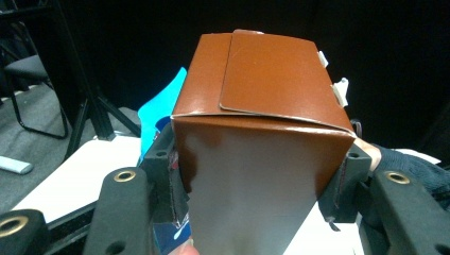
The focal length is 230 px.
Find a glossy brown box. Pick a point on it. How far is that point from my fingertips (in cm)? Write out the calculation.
Where the fingertips would meet: at (244, 142), depth ≈ 11.4 cm
Glossy brown box: at (264, 135), depth ≈ 6.9 cm
Forward = object depth - fingertip depth = 6.9 - 11.4 = -4.5 cm
Right of the fingertips ≈ 0.2 cm
Down from the fingertips ≈ -0.5 cm
Straight-line distance = sqrt(forward^2 + right^2 + down^2) = sqrt((-4.5)^2 + 0.2^2 + (-0.5)^2) = 4.5 cm
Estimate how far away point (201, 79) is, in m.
0.083
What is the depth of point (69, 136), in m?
1.535
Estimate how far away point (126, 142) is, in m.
0.548
